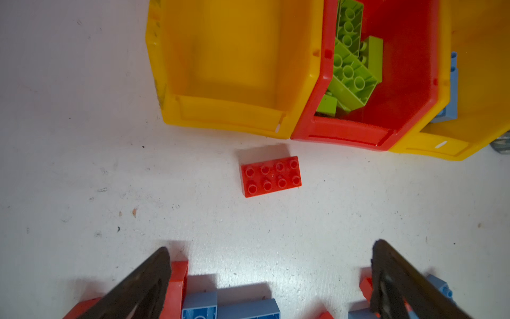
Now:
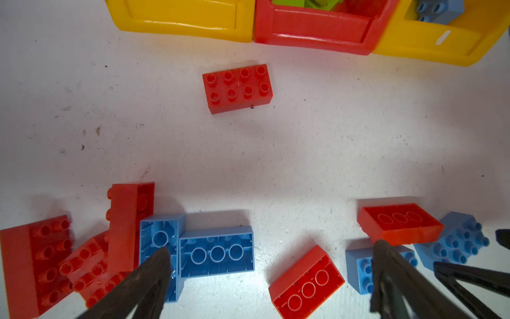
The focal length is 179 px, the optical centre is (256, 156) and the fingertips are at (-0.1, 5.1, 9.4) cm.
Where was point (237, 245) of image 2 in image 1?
out of view
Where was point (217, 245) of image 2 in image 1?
out of view
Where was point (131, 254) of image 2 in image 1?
out of view
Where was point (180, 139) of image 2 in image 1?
[213, 219]
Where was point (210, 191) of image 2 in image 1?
[239, 267]
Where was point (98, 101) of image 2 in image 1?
[135, 183]
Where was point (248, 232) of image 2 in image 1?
[275, 312]
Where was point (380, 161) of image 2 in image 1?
[380, 234]
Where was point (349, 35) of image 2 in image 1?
[370, 139]
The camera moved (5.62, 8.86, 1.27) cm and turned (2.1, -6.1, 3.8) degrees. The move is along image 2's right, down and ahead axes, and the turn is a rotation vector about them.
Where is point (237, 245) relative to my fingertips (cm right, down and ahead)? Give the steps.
Match in image 1: out of view, so can't triangulate
Depth ≈ 15.9 cm
Right of the camera ≈ -1.7 cm
Down from the camera ≈ 7.3 cm
From the fingertips = (right, down, depth) − fingertips = (-1.7, 7.3, 15.9) − (-0.1, 5.1, 9.4) = (-1.6, 2.2, 6.5) cm
Between the fingers? no
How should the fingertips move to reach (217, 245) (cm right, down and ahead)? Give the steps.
Match in image 1: out of view, so can't triangulate
Depth ≈ 15.8 cm
Right of the camera ≈ -3.4 cm
Down from the camera ≈ 7.4 cm
From the fingertips = (right, down, depth) − fingertips = (-3.4, 7.4, 15.8) − (-0.1, 5.1, 9.4) = (-3.3, 2.3, 6.4) cm
Between the fingers? no
